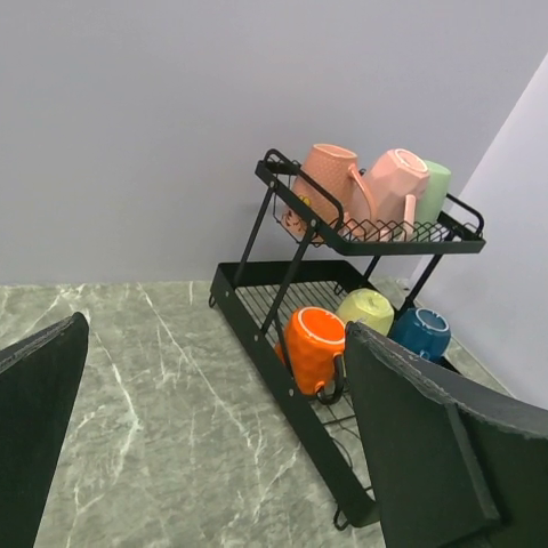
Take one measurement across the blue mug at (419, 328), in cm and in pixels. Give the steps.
Actual size ≈ 7.0 cm
Edge pixels: (400, 317), (446, 345)
Size in pixels = √((446 - 400)² + (345 - 317)²) = 54 px
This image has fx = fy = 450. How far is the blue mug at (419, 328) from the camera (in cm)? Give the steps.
Depth = focal length × actual size / size in pixels = 450 × 7.0 / 54 = 58.3 cm
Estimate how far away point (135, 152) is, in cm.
59.5
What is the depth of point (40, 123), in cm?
53.0
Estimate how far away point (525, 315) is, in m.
0.794
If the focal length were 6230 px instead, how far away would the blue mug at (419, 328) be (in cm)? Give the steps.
Depth = focal length × actual size / size in pixels = 6230 × 7.0 / 54 = 807.6 cm
